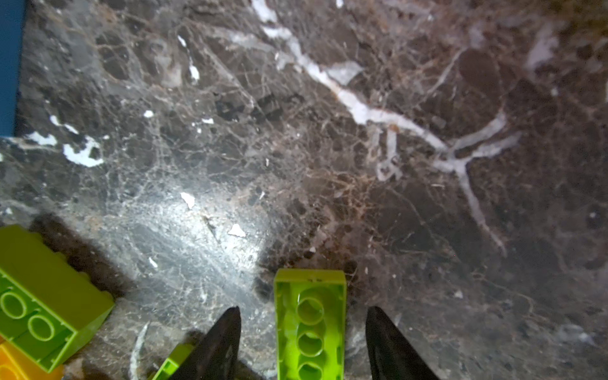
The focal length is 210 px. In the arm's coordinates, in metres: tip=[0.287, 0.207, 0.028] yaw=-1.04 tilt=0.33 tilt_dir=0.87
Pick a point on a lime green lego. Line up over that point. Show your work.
Lime green lego: pixel (309, 290)
Where the gripper would land: (299, 315)
Error right in the image: about 0.004 m
Error up in the image: about 0.010 m
Image right, in the arm's axes = (cos(yaw), sin(yaw)) = (cos(-1.04), sin(-1.04)) = (0.506, -0.862)
Image up, in the arm's axes = (-sin(yaw), cos(yaw)) = (0.862, 0.506)
Move = error right * image right + error up * image up = 0.004 * (0.506, -0.862) + 0.010 * (0.862, 0.506) = (0.011, 0.002) m
New position = tip + move = (0.287, 0.207) + (0.011, 0.002) = (0.298, 0.209) m
Length of the move = sqrt(0.011^2 + 0.002^2) = 0.011 m
Already lined up (within 0.02 m)? 0.011 < 0.02, so yes
